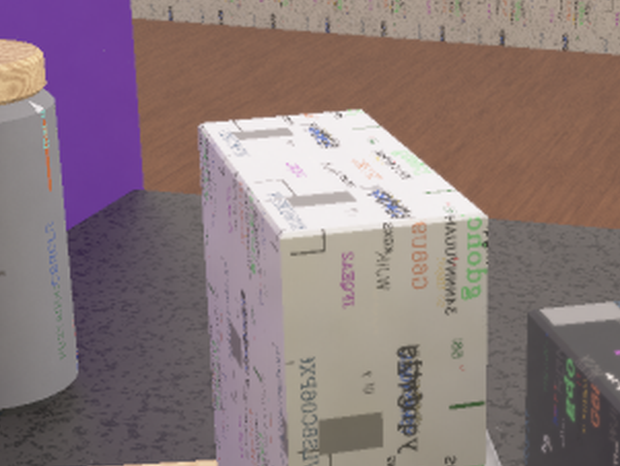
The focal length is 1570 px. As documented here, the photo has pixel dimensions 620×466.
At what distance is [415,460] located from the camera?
30.1 cm

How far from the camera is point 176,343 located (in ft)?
2.254

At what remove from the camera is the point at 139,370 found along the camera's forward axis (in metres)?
0.660

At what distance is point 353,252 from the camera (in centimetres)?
28.5

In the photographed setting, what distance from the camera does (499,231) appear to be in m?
0.821

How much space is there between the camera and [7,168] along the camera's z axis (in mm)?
586

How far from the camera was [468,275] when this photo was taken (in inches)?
11.48
